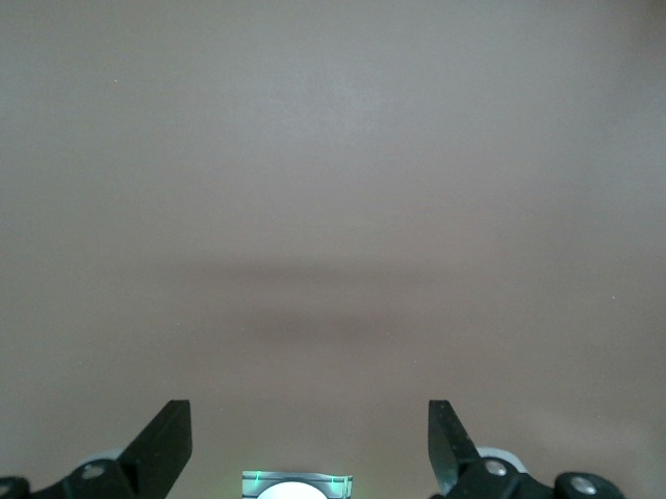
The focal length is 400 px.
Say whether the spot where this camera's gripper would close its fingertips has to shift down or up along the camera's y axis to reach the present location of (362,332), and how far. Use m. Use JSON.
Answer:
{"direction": "down", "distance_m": 0.065}

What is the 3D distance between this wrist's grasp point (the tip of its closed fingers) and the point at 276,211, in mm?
473

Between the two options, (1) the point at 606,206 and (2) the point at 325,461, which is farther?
(2) the point at 325,461

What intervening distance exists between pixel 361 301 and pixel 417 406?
8.45 inches

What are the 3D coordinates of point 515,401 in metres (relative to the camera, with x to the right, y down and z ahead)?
(0.311, 0.256, 0.694)

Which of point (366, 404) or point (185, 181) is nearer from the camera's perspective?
point (185, 181)

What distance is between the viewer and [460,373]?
2.228 ft

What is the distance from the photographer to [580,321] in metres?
0.667

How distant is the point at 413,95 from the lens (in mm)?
583

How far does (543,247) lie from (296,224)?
394 millimetres

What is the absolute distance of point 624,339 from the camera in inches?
26.63

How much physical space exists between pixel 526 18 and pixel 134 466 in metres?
0.684

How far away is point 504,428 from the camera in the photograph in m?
0.703

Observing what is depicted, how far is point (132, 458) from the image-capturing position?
11.4 centimetres

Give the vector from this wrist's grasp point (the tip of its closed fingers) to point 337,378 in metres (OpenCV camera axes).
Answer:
(0.013, 0.147, 0.510)

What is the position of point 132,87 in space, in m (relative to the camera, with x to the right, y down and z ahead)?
(-0.290, -0.237, 0.570)

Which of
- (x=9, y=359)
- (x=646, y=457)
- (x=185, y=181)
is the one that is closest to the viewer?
(x=185, y=181)

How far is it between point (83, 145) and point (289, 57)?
1.068 feet

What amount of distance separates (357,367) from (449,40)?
0.519 metres

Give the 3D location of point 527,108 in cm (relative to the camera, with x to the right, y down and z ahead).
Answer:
(28.2, -21.5, 59.2)

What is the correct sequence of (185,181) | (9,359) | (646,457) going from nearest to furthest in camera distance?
1. (185,181)
2. (9,359)
3. (646,457)

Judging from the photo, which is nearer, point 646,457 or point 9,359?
point 9,359

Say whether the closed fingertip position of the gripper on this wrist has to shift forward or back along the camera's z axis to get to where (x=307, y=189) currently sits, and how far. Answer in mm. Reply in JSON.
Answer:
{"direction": "forward", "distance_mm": 443}

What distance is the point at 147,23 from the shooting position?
0.553 m

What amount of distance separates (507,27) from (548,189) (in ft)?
0.801

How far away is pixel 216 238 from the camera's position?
619mm

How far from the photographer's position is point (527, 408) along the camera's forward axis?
2.286 ft
